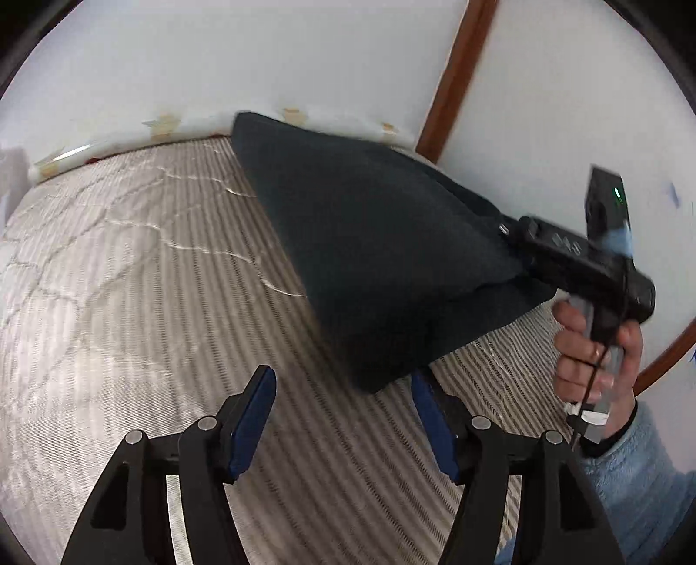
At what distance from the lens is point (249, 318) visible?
6.66 inches

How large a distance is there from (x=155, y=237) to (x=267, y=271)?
4.58 inches

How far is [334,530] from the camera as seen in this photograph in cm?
9.5

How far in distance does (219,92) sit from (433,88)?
536mm

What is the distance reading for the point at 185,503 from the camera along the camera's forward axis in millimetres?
40

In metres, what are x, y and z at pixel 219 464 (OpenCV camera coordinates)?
(-0.034, 0.045, 0.058)

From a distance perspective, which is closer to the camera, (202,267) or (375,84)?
(202,267)

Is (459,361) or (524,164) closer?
(459,361)

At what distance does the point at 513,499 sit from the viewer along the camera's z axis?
0.121m

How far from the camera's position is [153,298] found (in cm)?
15.6

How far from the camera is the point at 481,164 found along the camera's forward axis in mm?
582

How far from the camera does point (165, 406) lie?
115mm

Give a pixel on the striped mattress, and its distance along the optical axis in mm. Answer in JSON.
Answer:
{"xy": [131, 270], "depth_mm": 164}

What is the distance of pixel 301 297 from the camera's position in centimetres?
19.3

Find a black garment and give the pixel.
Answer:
(374, 261)

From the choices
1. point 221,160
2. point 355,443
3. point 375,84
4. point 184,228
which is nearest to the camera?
point 355,443

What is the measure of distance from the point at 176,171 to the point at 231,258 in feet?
0.686

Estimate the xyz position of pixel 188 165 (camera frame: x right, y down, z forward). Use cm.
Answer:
(-21.8, -18.9, 29.4)

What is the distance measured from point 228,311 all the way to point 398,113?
649 mm
